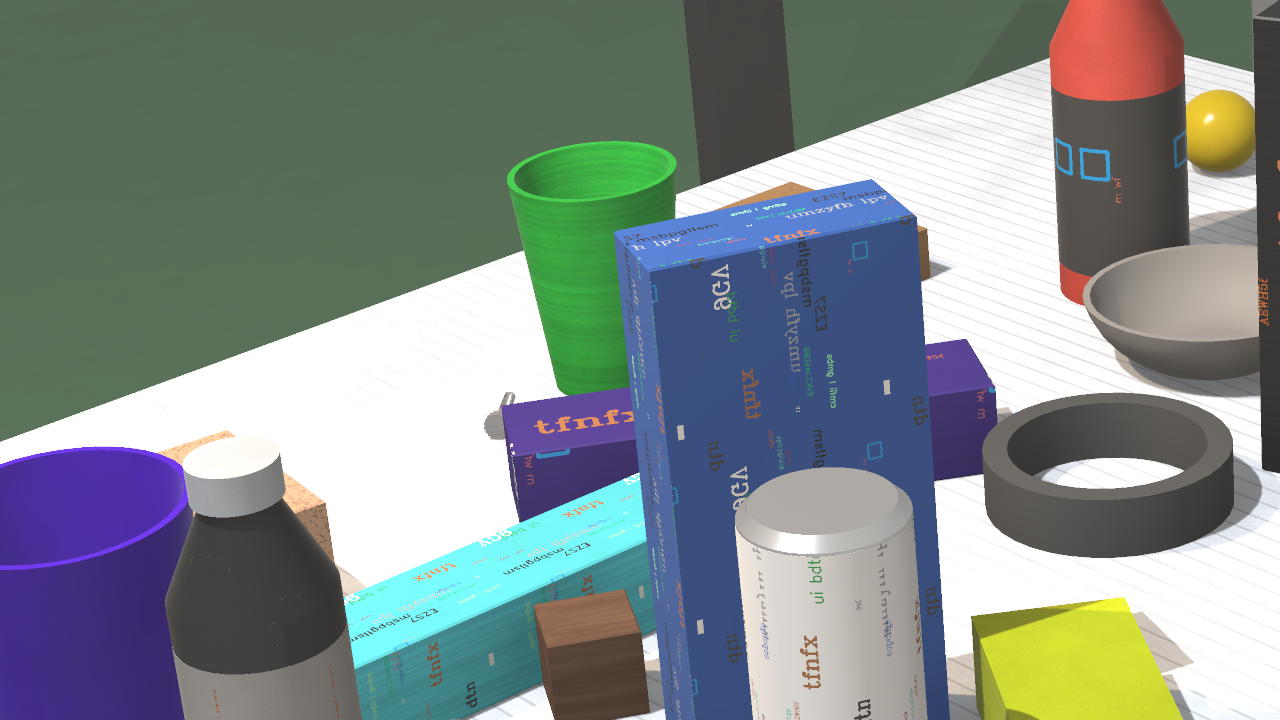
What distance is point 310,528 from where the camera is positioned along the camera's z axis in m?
1.162

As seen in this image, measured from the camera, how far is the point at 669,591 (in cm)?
102.4

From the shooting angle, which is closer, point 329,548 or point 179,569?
point 179,569

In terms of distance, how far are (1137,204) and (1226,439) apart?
0.189 m

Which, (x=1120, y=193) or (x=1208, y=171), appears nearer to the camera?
(x=1120, y=193)

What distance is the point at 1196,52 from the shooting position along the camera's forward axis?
3.587 m

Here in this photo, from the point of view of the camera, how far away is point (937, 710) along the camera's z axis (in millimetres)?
1053

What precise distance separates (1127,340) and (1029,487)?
0.135m

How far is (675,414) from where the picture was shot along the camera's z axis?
98.4 cm

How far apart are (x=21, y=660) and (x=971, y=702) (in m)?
0.321

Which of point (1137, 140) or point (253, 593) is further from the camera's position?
point (1137, 140)

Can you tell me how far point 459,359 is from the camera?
140.0cm

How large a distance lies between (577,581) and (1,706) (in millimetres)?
209

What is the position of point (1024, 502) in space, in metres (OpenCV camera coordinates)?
(0.144, 0.053, 1.177)

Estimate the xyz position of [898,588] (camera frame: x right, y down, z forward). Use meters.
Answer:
(0.076, 0.067, 0.926)

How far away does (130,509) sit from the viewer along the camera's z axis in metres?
1.083

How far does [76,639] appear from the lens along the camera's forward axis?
101.6 cm

